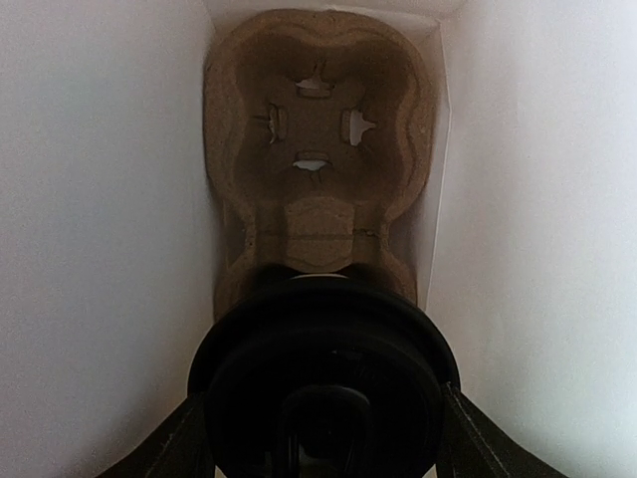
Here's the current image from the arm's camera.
Q1. Which is closer to where the photo was taken from, the spot at pixel [341, 155] or the spot at pixel [413, 328]? Use a full sentence.
A1. In the comparison between the spot at pixel [341, 155] and the spot at pixel [413, 328], the closer to the camera is the spot at pixel [413, 328].

Q2. What is the direct line distance between the spot at pixel [413, 328] and the spot at pixel [399, 369]? Reply in plain English.
A2. Straight-line distance, the spot at pixel [413, 328] to the spot at pixel [399, 369]: 1.4 cm.

Q3. Please determine how far apart the spot at pixel [445, 461] and the spot at pixel [447, 387] are. Use a full sentence.
A3. The direct distance between the spot at pixel [445, 461] and the spot at pixel [447, 387] works out to 2.5 cm.

Q4. What's the distance to the spot at pixel [445, 461] from the camera position? Use a full sentence.
A4. The camera sees the spot at pixel [445, 461] at a depth of 8.3 cm.

Q5. Estimate the distance from the camera to the spot at pixel [399, 369]. Use a full sentence.
A5. The spot at pixel [399, 369] has a depth from the camera of 7.4 cm.

